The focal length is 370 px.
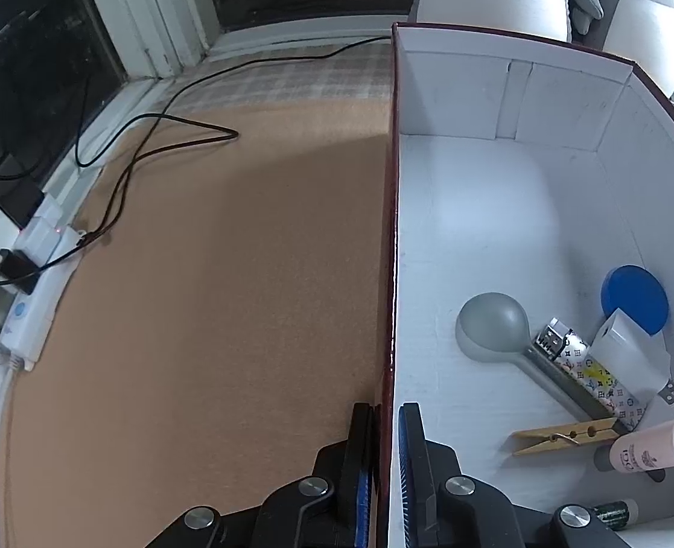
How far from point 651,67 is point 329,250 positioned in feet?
1.309

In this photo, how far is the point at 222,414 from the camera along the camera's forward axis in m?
0.193

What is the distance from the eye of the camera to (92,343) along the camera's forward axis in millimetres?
234

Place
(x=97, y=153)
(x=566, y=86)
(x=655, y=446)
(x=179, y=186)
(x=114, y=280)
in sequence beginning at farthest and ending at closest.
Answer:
(x=97, y=153) > (x=179, y=186) > (x=114, y=280) > (x=566, y=86) > (x=655, y=446)

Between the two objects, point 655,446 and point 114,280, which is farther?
point 114,280

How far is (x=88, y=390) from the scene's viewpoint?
0.703 ft

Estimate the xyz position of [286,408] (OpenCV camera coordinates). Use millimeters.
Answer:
(-28, 71, 189)

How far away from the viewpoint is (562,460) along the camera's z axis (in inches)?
5.85

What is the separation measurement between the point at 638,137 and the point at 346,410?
0.278m

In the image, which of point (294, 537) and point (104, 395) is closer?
point (294, 537)

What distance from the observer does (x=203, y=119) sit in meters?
0.362

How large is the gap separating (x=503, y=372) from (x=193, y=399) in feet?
0.584

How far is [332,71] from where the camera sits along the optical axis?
0.376 metres

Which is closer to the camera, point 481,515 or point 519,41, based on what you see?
point 481,515

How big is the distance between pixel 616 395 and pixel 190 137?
412 millimetres

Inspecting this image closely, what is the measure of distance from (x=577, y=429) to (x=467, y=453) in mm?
59

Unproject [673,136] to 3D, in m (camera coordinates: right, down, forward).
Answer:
(0.207, -0.099, 0.152)

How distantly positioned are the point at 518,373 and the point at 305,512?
154 millimetres

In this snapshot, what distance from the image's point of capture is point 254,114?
346 millimetres

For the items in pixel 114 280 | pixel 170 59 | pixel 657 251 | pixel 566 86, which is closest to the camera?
pixel 657 251

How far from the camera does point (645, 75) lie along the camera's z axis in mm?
169

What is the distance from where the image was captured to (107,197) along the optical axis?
322mm

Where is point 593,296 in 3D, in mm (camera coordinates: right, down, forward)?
(161, 10, 194)
